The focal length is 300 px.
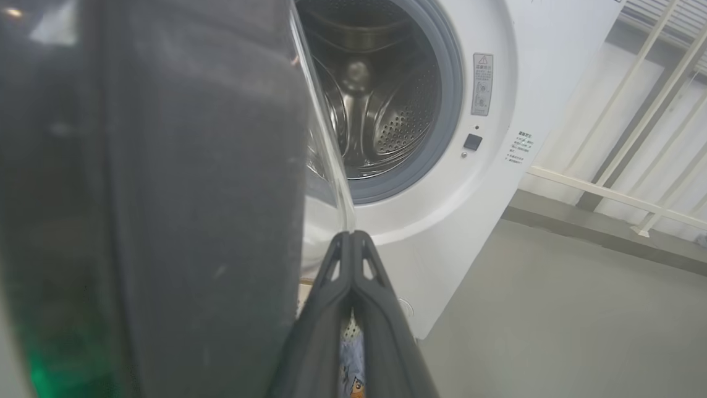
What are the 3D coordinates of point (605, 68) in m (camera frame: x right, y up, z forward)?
(0.982, 0.508, 1.107)

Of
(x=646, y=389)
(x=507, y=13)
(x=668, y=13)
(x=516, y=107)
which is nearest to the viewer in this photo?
(x=507, y=13)

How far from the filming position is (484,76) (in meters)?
0.394

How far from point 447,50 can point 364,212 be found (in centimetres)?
27.3

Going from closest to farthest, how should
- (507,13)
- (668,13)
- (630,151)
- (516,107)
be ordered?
1. (507,13)
2. (516,107)
3. (668,13)
4. (630,151)

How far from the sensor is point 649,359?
0.795 m

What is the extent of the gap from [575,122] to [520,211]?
43.8 centimetres

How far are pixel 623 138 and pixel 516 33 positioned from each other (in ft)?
4.216

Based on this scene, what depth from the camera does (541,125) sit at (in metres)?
0.407

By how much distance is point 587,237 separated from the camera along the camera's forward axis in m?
1.323

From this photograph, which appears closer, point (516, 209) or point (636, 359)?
point (636, 359)

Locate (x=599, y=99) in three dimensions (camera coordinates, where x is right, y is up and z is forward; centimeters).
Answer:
(100.1, 40.2, 116.9)

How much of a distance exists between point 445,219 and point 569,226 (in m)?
1.148

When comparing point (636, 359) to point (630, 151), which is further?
point (630, 151)

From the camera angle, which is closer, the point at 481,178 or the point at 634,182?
the point at 481,178

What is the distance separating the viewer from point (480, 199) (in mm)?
471

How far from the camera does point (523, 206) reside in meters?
1.332

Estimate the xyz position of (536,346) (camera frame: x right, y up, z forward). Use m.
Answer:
(0.452, -0.365, 0.746)

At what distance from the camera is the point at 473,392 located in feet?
1.983

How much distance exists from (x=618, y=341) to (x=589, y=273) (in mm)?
328

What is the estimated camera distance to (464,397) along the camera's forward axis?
0.594m

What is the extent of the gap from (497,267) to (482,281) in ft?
0.384

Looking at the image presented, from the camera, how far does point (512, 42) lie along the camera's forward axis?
0.359 meters
